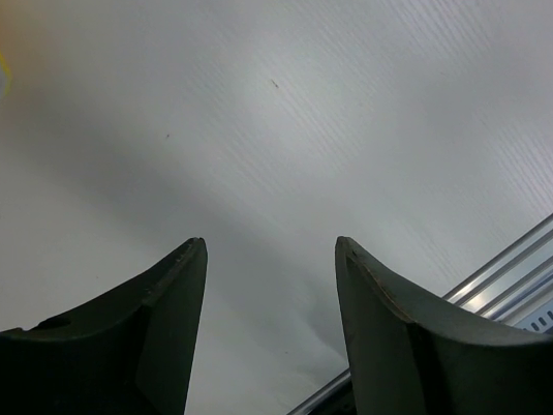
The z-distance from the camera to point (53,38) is 25.0 centimeters.
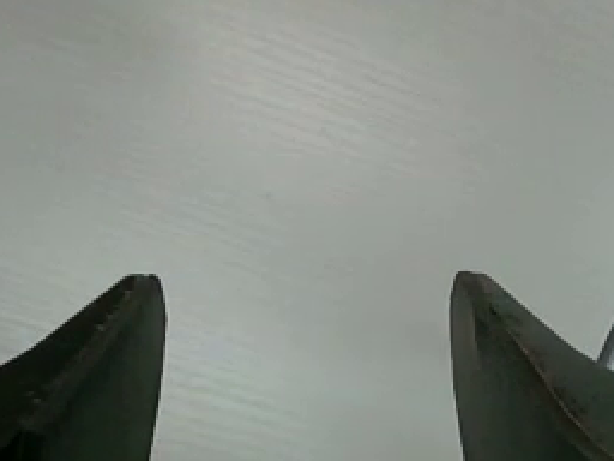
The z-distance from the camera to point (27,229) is 33.0 centimeters.
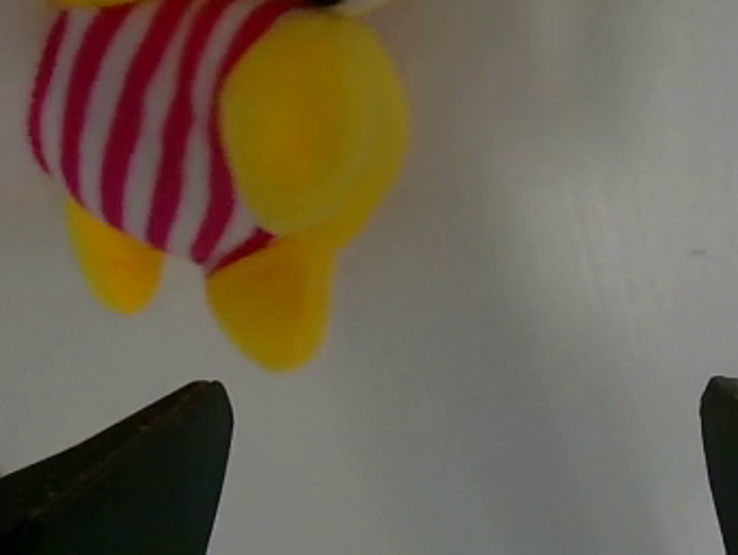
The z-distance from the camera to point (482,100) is 25.3 centimeters.
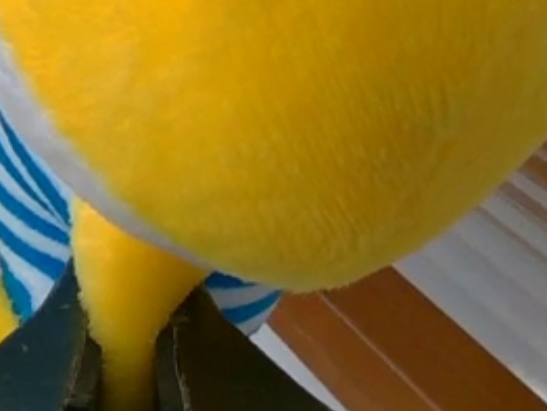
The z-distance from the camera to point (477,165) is 9.2 centimeters.
